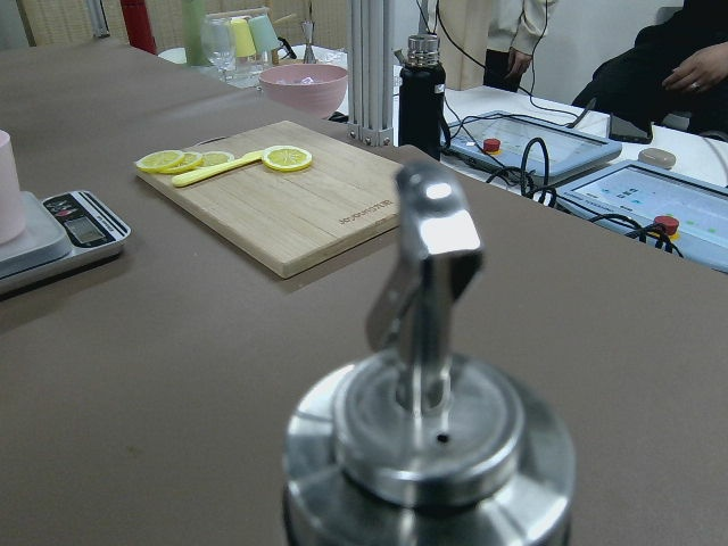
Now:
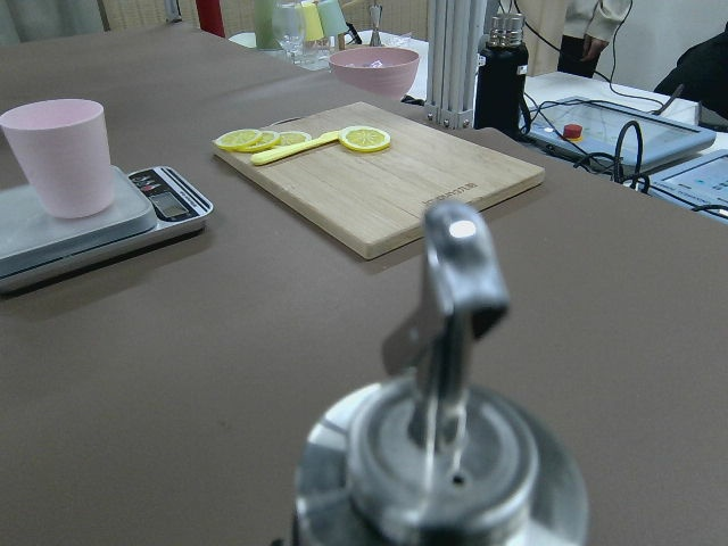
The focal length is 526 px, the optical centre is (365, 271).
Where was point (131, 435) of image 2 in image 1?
[37, 466]
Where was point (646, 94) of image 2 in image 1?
[564, 108]
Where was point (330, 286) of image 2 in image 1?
[246, 306]
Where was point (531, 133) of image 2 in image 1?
[454, 147]
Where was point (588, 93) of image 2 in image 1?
[509, 107]
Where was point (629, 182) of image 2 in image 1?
[539, 193]
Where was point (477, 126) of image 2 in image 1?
[399, 143]
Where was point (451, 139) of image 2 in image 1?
[370, 157]
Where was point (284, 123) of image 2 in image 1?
[209, 143]
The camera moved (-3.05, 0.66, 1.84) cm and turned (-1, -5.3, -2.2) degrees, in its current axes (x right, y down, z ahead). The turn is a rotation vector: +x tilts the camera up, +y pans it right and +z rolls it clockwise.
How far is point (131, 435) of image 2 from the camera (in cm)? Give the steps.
Match in image 1: (37, 466)
Lens distortion: small
Corrected for the turn = (37, 466) rotated by (1, 5.3, 2.2) degrees = (96, 435)
Shift in x = 96 − 131 = -35 px
Pixels from centre = 96 − 365 = -269 px
Depth = (focal length × move right − pixels from centre × move ahead) ÷ shift = (526 × (-3.05) − (-269) × 1.84) ÷ (-35) = (-1604.3 − (-494.96)) ÷ (-35) = -1109.34 ÷ (-35) = 31.7 cm
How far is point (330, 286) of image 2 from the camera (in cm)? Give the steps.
Match in image 1: (246, 306)
Lens distortion: small
Corrected for the turn = (246, 306) rotated by (1, 5.3, 2.2) degrees = (295, 293)
Shift in x = 295 − 330 = -35 px
Pixels from centre = 295 − 365 = -70 px
Depth = (focal length × move right − pixels from centre × move ahead) ÷ shift = (526 × (-3.05) − (-70) × 1.84) ÷ (-35) = (-1604.3 − (-128.8)) ÷ (-35) = -1475.5 ÷ (-35) = 42.2 cm
